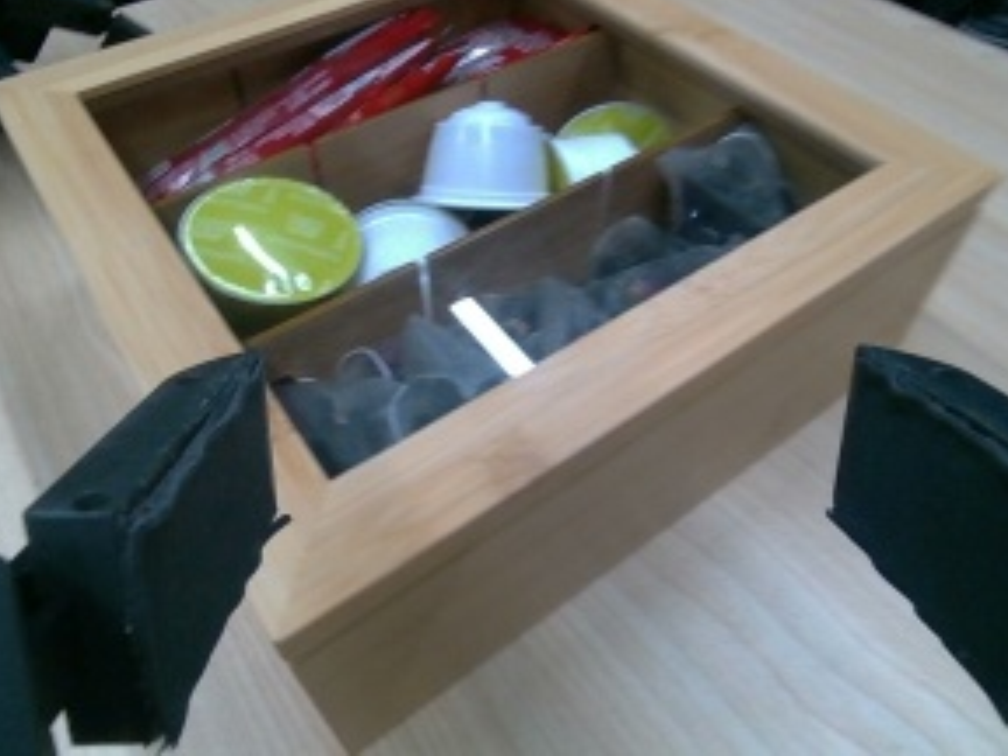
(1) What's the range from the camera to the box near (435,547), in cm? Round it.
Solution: about 15 centimetres
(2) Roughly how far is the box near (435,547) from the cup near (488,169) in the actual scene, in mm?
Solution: about 143 millimetres
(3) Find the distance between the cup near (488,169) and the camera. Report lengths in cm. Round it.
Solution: about 25 centimetres
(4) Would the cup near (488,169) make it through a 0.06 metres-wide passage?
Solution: yep
